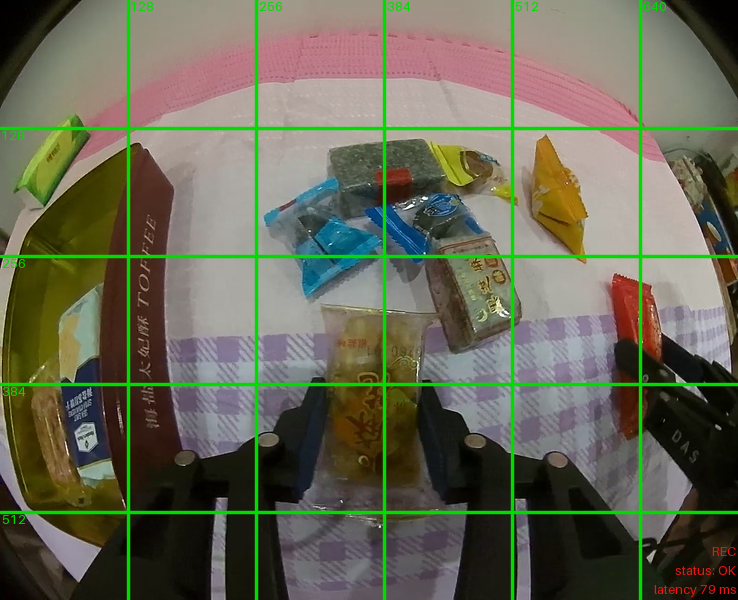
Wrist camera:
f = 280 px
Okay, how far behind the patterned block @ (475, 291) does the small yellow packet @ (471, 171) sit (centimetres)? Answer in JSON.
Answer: {"result_cm": 2.8}
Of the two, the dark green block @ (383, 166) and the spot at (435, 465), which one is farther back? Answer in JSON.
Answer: {"result": "dark green block @ (383, 166)"}
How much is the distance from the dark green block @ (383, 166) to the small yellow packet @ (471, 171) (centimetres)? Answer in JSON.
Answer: {"result_cm": 5.5}
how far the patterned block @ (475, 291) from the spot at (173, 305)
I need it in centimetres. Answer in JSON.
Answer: {"result_cm": 15.9}
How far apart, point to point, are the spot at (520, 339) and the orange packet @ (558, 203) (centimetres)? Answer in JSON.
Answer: {"result_cm": 8.9}
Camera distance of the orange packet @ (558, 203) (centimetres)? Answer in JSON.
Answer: {"result_cm": 13.7}
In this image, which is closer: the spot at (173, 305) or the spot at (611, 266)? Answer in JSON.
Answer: {"result": "spot at (173, 305)"}
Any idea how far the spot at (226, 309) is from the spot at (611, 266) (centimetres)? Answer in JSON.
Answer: {"result_cm": 26.1}
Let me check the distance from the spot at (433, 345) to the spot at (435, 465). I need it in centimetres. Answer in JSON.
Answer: {"result_cm": 6.5}
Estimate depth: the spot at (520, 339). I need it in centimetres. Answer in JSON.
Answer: {"result_cm": 13.6}
